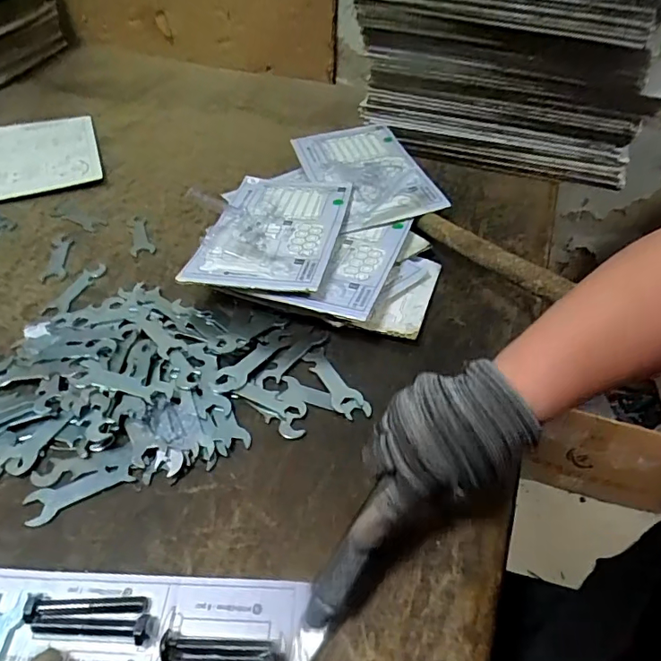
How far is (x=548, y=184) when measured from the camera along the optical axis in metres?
0.76

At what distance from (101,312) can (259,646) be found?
1.227 feet

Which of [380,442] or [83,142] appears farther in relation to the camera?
[83,142]

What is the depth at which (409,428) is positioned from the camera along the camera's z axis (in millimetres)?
340

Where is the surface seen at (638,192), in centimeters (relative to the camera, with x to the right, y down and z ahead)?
(61.5, -27.7, 100.7)

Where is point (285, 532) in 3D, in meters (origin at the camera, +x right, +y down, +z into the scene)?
(-0.034, 0.151, 0.377)

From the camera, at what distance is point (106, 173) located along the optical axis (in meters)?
0.77

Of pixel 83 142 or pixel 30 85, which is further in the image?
pixel 30 85

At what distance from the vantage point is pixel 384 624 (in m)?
0.33

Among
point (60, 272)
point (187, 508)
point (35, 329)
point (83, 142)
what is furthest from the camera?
point (83, 142)

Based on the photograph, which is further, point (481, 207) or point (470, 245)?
point (481, 207)

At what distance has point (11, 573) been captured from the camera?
35.4 cm

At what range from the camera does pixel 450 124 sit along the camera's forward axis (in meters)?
0.77

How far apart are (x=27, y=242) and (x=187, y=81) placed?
20.75 inches

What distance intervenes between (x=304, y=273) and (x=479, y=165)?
43.3cm

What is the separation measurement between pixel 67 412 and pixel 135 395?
0.199ft

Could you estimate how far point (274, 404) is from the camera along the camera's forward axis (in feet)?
1.50

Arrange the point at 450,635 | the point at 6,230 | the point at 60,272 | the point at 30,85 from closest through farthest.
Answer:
the point at 450,635
the point at 60,272
the point at 6,230
the point at 30,85

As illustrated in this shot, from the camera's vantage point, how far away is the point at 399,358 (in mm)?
510

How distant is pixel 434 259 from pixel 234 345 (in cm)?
27.5

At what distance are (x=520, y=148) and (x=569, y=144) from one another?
0.218 feet

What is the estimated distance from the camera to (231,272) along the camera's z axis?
20.58 inches

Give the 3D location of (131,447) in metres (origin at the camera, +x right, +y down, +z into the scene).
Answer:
(-0.167, 0.098, 0.421)
